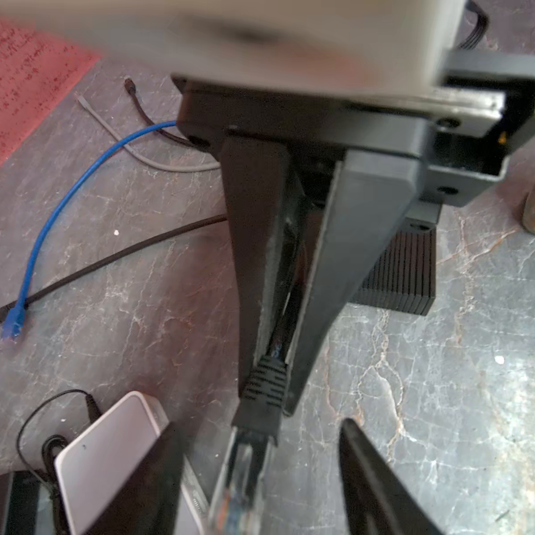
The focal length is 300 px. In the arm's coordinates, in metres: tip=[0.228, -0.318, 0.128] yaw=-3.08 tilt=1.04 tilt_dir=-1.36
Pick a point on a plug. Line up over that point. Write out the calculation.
Plug: at (240, 472)
Going straight down, the gripper lands at: (258, 439)
Gap right in the picture ≈ -0.001 m
Gap up in the picture ≈ -0.008 m
Picture right, in the arm's axes = (cos(yaw), sin(yaw)) = (cos(-3.08), sin(-3.08)) = (-0.998, -0.062)
Picture up, in the arm's axes = (-sin(yaw), cos(yaw)) = (0.062, -0.998)
Move = gap right × picture right + gap up × picture up = -0.001 × (-0.998, -0.062) + (-0.008) × (0.062, -0.998) = (0.001, 0.008) m
Target = tip + move = (0.228, -0.318) + (0.001, 0.008) = (0.229, -0.310) m
Distance to move = √(0.001² + 0.008²) = 0.008 m
Already lined up (within 0.02 m)? 0.008 < 0.02, so yes
